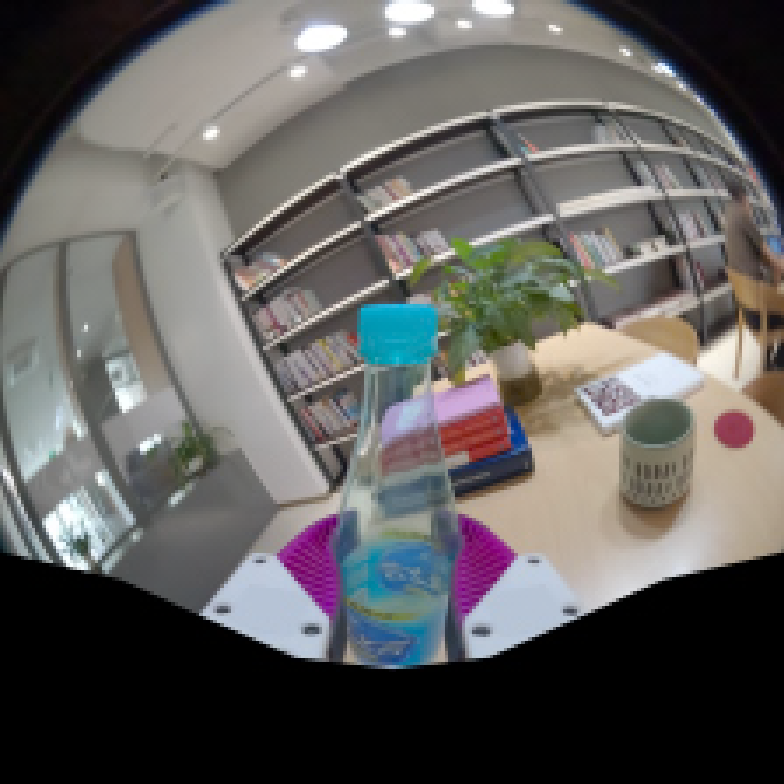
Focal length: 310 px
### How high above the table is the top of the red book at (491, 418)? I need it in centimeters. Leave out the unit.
10.5

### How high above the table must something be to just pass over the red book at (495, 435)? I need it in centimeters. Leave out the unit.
8.1

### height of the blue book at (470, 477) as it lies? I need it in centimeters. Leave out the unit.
4.7

